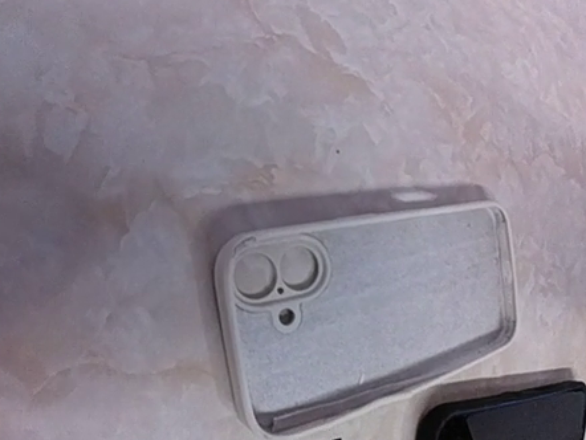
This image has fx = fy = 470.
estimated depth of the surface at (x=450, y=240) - 21.5cm.
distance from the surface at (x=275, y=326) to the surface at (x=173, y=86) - 9.4cm.
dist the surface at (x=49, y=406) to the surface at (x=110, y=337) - 3.1cm.
